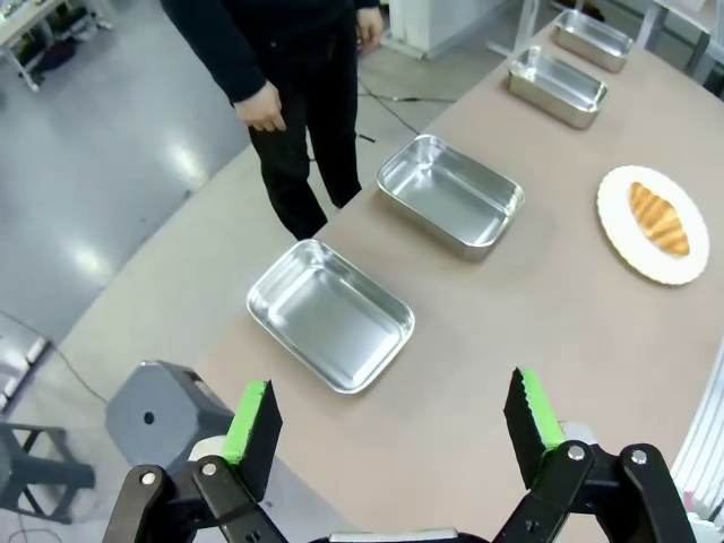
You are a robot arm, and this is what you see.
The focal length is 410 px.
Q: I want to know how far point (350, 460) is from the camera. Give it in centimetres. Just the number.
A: 44.7
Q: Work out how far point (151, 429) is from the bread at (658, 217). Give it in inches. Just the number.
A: 46.2
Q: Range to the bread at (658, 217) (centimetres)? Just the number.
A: 50.9
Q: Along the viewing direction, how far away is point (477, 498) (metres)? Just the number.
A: 0.414
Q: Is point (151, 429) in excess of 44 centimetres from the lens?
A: yes
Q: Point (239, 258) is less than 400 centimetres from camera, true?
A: yes
